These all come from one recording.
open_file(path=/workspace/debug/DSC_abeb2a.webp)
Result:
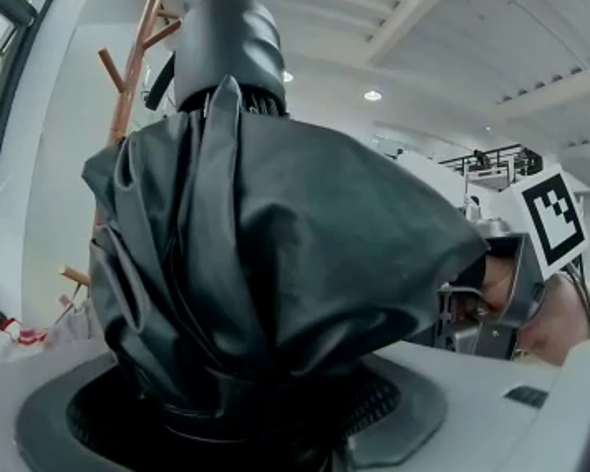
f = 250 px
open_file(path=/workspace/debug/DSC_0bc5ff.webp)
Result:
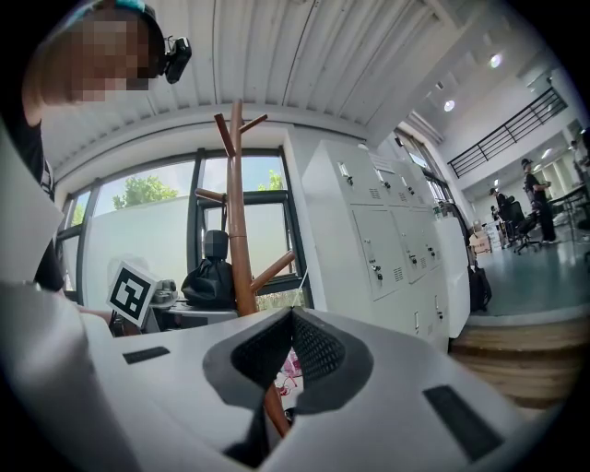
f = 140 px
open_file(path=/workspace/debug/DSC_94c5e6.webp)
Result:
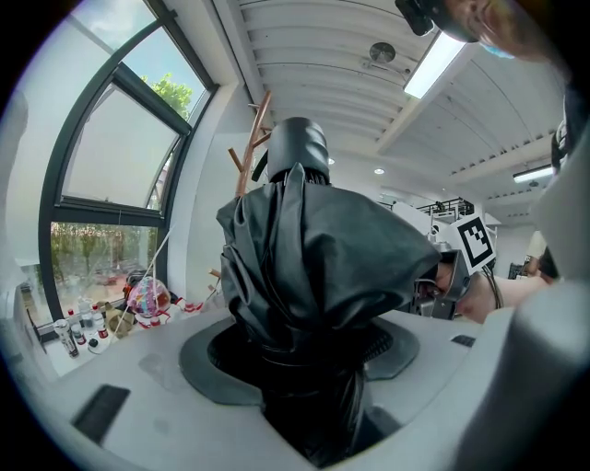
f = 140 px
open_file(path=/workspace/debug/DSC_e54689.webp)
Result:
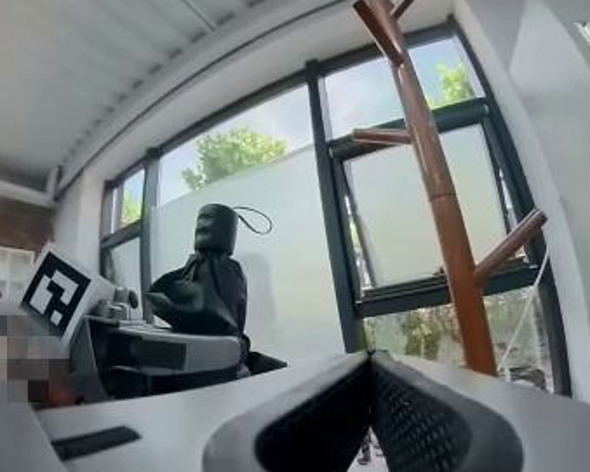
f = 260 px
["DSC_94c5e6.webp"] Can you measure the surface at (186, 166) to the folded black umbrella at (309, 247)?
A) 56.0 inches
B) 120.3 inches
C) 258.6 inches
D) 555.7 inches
A) 56.0 inches
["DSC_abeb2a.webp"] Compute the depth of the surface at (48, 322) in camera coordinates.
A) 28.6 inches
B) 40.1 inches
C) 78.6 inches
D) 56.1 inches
A) 28.6 inches
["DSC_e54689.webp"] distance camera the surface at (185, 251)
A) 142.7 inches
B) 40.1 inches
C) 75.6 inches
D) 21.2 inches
C) 75.6 inches
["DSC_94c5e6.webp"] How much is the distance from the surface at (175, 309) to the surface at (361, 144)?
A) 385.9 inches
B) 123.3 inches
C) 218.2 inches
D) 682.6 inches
B) 123.3 inches
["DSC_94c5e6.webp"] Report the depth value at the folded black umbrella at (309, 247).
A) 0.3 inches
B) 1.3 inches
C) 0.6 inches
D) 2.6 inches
D) 2.6 inches
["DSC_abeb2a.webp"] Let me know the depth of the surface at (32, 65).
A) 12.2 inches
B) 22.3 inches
B) 22.3 inches
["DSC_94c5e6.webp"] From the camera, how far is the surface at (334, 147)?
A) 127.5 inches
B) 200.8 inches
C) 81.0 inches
C) 81.0 inches
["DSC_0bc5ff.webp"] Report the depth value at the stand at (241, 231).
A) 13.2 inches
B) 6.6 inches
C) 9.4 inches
C) 9.4 inches
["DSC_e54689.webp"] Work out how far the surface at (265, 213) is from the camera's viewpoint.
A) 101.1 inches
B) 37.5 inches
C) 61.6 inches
C) 61.6 inches
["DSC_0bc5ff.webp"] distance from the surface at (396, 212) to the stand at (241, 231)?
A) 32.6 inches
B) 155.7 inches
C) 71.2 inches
A) 32.6 inches
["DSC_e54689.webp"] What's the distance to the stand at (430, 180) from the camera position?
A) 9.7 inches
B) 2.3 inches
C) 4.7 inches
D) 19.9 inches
A) 9.7 inches
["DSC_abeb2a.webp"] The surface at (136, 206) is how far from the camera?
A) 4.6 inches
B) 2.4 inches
B) 2.4 inches
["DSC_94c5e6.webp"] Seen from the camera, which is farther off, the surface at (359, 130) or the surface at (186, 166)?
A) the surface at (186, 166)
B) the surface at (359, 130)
B) the surface at (359, 130)
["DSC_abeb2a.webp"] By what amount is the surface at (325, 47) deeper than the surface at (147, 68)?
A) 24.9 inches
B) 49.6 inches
B) 49.6 inches
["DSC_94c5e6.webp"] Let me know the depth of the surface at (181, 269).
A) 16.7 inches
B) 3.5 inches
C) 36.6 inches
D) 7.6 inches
C) 36.6 inches
